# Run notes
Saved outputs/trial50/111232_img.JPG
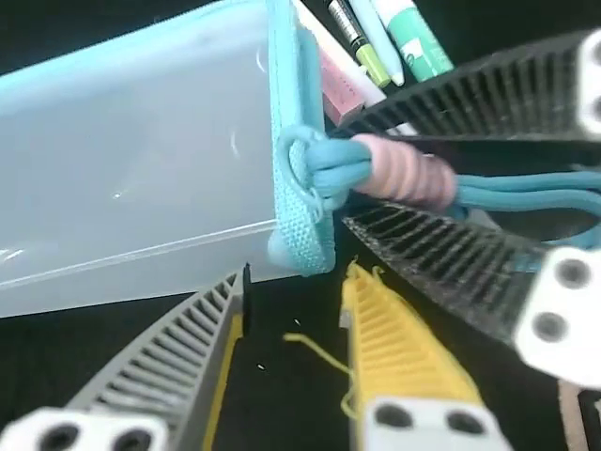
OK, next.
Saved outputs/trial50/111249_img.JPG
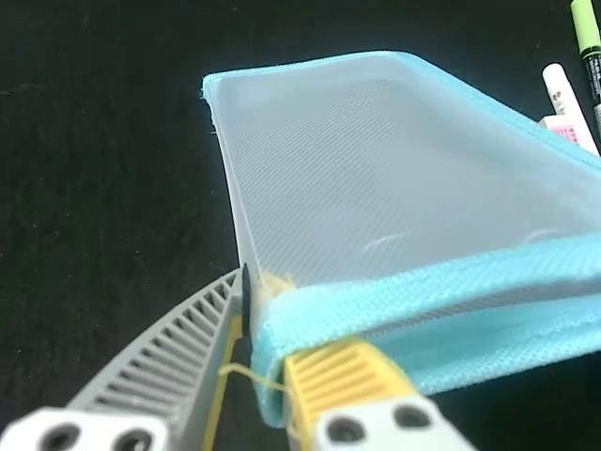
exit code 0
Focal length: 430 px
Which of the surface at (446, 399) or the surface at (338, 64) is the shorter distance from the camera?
surface at (446, 399)
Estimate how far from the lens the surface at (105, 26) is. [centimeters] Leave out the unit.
30.4
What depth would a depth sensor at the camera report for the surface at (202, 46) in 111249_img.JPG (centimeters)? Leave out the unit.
29.5
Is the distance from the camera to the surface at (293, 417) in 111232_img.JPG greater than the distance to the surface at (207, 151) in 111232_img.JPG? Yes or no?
No
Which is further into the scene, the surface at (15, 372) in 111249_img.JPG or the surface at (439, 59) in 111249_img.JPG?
surface at (439, 59) in 111249_img.JPG
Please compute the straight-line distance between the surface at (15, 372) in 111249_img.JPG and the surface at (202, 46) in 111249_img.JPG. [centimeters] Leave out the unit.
22.9
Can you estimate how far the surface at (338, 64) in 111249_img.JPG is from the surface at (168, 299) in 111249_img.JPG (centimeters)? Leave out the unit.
18.1
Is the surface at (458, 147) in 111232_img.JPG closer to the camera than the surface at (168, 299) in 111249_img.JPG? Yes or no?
Yes
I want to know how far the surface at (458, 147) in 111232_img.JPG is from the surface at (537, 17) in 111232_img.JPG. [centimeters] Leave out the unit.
22.6
